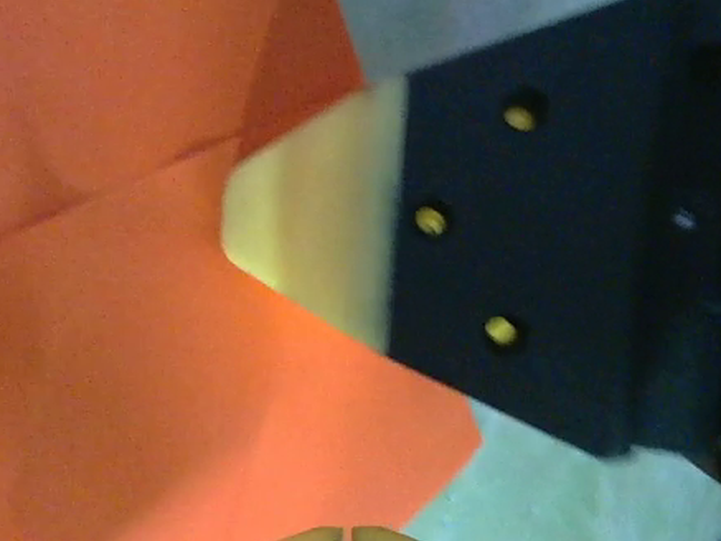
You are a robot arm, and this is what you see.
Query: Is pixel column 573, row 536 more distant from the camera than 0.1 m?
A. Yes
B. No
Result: A
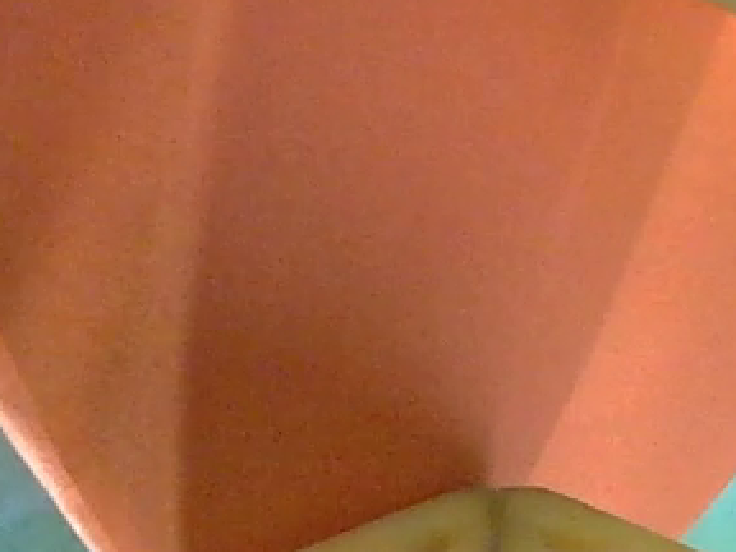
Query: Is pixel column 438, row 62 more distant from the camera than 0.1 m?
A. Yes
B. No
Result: B
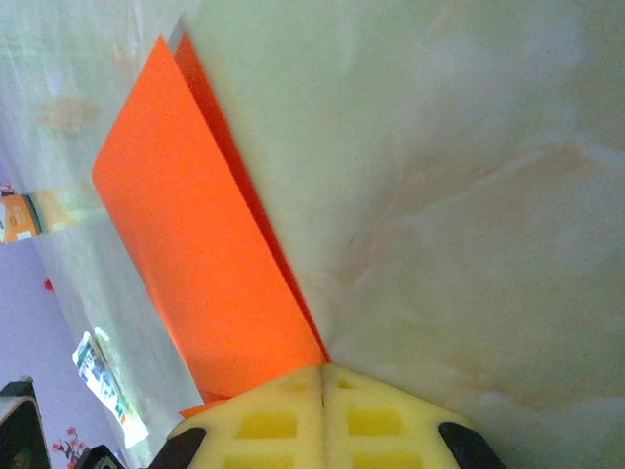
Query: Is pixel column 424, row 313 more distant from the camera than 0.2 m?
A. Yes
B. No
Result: B
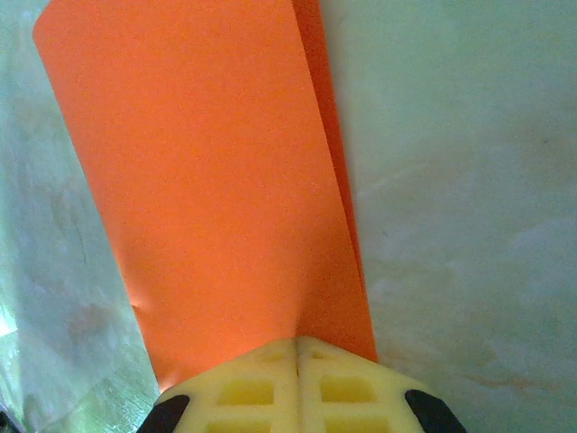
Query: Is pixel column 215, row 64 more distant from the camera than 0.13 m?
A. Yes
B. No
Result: B
